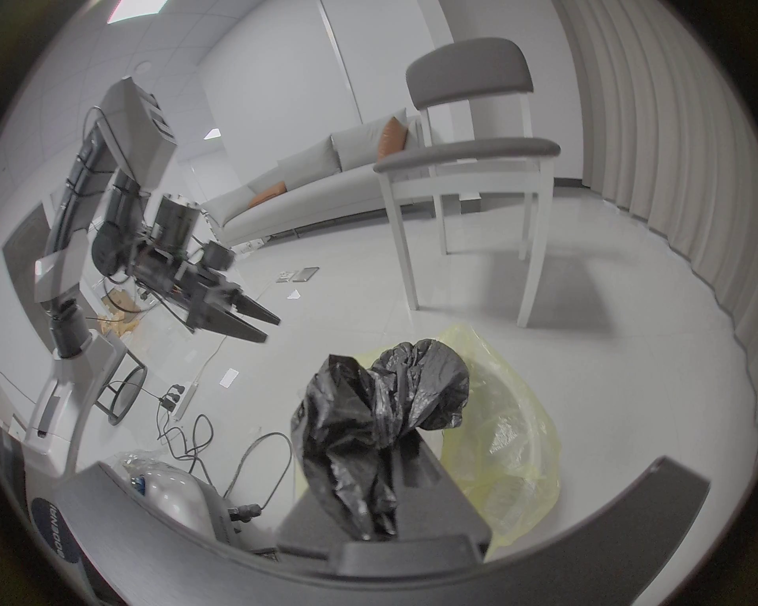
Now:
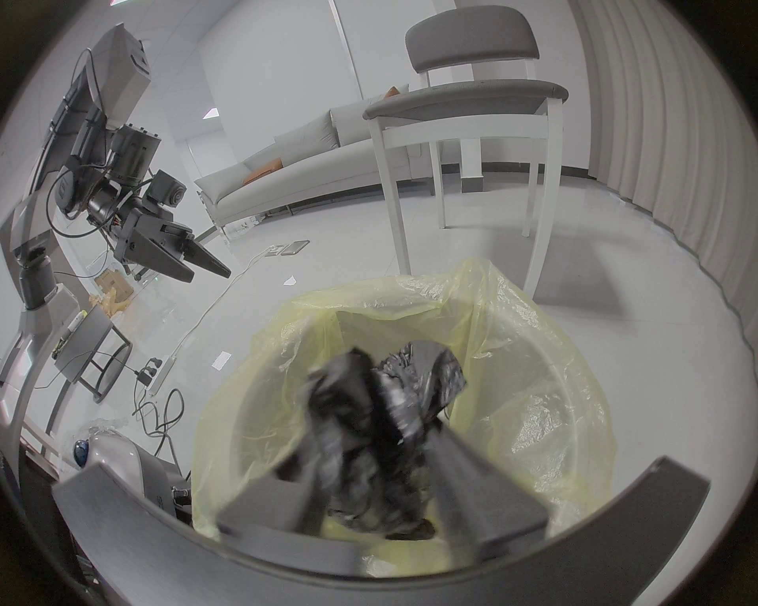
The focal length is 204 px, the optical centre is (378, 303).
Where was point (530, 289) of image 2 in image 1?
[525, 315]
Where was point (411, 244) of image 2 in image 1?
[416, 271]
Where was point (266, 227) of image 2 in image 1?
[273, 250]
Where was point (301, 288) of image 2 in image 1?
[315, 320]
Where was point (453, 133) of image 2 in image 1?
[454, 188]
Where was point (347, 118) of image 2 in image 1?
[347, 143]
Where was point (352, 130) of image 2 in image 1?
[354, 156]
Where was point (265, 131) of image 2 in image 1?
[268, 154]
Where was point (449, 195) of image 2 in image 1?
[449, 216]
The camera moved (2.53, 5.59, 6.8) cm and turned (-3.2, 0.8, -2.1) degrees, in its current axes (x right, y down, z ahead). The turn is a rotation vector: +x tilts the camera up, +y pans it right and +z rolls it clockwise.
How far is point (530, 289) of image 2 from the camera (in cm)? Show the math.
Same point in image 1: (525, 315)
Lens distortion: too large to triangulate
Depth ≈ 40.3 cm
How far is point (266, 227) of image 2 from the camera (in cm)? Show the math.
Same point in image 1: (273, 250)
Lens distortion: too large to triangulate
Depth ≈ 165.5 cm
